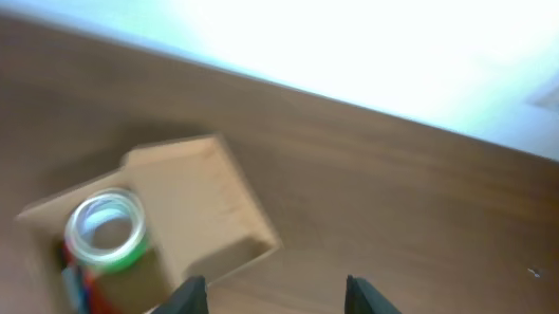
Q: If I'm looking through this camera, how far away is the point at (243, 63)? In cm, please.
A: 66.9 centimeters.
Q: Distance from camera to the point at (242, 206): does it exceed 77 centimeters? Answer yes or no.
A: No.
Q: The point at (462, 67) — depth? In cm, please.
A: 56.0 centimeters.
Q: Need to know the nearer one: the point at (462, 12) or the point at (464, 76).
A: The point at (462, 12).
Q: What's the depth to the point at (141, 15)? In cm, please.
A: 61.3 centimeters.
